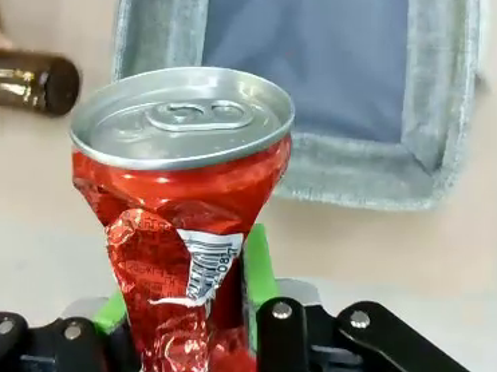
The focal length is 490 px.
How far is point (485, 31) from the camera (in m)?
0.314
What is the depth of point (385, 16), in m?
0.334
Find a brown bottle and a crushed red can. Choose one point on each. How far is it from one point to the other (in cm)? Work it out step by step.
Brown bottle: pixel (30, 80), depth ~ 38.9 cm
Crushed red can: pixel (181, 154), depth ~ 10.6 cm
Offset in the image plane ~ 13.8 cm
Depth offset = 38.9 - 10.6 = 28.3 cm
Distance = sqrt(offset in the image plane**2 + depth offset**2) = sqrt(13.8**2 + 28.3**2) = 31.5 cm
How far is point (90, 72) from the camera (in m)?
0.419
